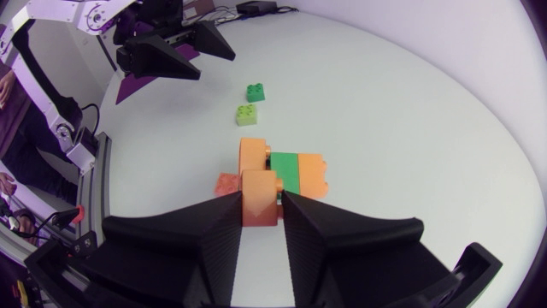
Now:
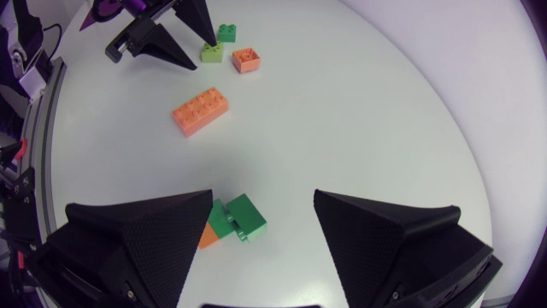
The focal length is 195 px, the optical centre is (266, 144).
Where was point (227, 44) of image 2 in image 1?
[258, 103]
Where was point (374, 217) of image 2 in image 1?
on the gripper
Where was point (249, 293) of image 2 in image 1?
out of view
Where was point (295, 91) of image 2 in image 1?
[329, 136]
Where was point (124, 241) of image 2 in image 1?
on the gripper
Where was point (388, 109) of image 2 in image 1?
[420, 125]
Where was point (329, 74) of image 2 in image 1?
[358, 109]
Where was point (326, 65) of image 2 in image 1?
[353, 100]
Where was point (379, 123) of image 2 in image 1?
[415, 143]
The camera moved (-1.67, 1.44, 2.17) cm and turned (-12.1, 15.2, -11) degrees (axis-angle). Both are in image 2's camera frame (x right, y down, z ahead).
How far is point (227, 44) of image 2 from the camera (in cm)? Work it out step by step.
Match in image 1: (258, 103)
Lens distortion: too large to triangulate
Depth by eye ~ 30.2 cm
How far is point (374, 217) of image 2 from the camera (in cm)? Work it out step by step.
Match in image 1: it moves with the camera, so can't triangulate
Depth by eye ~ 5.9 cm
